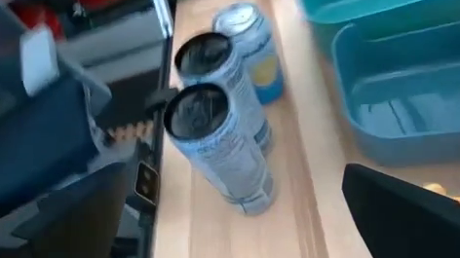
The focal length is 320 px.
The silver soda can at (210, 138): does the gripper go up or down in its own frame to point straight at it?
Down.
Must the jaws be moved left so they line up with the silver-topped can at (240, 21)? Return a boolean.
False
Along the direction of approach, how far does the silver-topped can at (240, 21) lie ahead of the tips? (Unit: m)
0.253 metres.
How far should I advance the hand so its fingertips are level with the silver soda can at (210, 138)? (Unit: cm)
11.0 centimetres.
